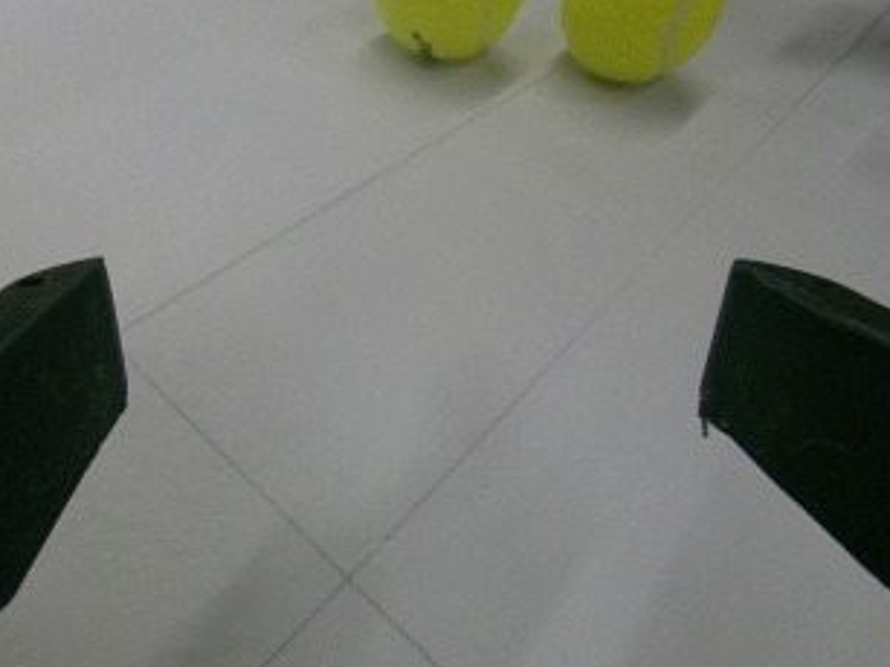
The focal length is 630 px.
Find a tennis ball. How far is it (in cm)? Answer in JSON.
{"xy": [636, 30], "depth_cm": 25.2}
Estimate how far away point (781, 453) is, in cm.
7.9
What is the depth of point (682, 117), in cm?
27.6
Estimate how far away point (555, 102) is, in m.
0.27
